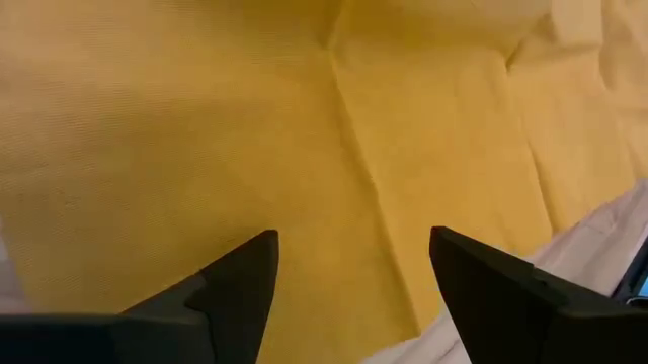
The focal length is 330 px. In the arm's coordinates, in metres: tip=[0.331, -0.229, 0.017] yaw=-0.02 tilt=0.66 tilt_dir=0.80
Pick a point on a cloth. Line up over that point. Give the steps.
Cloth: at (588, 254)
Spot straight below the gripper: (330, 240)
Error right in the picture ≈ 0.189 m
Error up in the picture ≈ -0.015 m
Picture right, in the arm's axes = (cos(yaw), sin(yaw)) = (cos(-0.02), sin(-0.02)) = (1.000, -0.020)
Picture up, in the arm's axes = (-sin(yaw), cos(yaw)) = (0.020, 1.000)
Move = error right * picture right + error up * picture up = 0.189 * (1.000, -0.020) + (-0.015) * (0.020, 1.000) = (0.189, -0.019) m
Goal = tip + move = (0.331, -0.229) + (0.189, -0.019) = (0.520, -0.248) m
Length of the move = sqrt(0.189^2 + (-0.019)^2) = 0.190 m
Lined up to begin with (within 0.02 m)? 0.190 >= 0.02, so no
